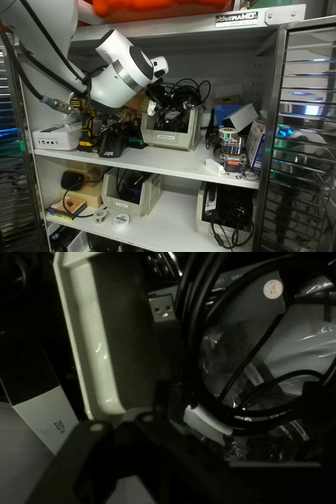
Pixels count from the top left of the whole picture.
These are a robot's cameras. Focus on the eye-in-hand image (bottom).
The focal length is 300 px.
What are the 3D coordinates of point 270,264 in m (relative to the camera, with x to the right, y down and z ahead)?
(0.054, -0.061, 0.160)

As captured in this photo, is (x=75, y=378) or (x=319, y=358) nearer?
(x=319, y=358)

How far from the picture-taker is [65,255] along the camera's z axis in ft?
0.569

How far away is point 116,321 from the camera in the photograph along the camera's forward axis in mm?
189

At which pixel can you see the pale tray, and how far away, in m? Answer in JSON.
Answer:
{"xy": [93, 341], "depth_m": 0.178}

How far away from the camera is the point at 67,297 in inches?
6.83

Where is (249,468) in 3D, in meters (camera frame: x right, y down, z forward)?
(0.025, 0.028, 0.093)

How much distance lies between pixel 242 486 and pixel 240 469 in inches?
0.67

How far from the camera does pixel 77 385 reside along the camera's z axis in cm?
31.8

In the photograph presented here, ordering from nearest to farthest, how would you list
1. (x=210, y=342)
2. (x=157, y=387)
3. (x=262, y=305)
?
(x=157, y=387) → (x=262, y=305) → (x=210, y=342)

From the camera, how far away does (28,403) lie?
28.2cm

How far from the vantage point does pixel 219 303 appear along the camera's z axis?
168mm

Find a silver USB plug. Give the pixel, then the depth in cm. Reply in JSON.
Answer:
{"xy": [163, 308], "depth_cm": 17.5}

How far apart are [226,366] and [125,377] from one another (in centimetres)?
10.2

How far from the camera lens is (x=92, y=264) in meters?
0.174

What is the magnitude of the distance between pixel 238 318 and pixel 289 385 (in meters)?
0.130

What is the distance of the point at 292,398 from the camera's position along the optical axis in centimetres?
28.2

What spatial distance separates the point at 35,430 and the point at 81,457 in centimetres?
25.0

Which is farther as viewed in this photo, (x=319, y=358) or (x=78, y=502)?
(x=319, y=358)
